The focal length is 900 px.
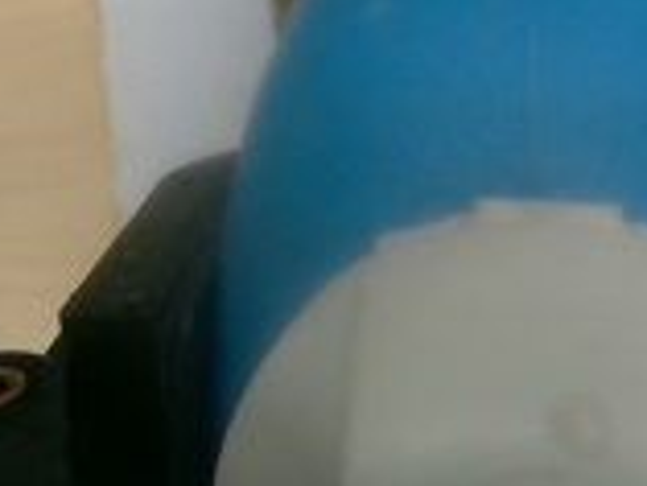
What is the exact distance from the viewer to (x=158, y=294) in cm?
7.5

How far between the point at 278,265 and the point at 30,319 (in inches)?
16.42

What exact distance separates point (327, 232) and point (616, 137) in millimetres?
23

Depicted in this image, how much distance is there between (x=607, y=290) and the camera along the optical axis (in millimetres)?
58

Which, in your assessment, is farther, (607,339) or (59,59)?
(59,59)

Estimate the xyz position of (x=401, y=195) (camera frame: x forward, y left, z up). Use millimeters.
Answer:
(68, -6, 4)

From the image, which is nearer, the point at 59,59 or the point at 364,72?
the point at 364,72

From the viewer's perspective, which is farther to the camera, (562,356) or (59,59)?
(59,59)

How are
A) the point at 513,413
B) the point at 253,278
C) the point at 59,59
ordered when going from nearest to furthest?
the point at 513,413
the point at 253,278
the point at 59,59

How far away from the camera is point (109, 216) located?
45.1 centimetres

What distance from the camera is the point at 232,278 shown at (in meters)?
0.080

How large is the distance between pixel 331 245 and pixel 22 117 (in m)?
0.424

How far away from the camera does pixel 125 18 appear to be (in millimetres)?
435

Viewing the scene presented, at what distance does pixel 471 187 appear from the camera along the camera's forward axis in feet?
0.215

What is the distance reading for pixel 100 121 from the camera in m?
0.450

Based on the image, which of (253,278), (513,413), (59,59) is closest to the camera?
(513,413)

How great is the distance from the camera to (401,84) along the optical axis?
0.232 feet

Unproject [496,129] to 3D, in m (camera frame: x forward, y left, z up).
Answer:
(0.066, -0.013, 0.009)

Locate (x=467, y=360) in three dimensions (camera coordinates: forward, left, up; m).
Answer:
(0.056, -0.009, -0.007)

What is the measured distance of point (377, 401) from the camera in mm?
56

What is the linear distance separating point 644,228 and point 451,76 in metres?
0.019

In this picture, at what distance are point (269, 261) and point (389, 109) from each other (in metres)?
0.016
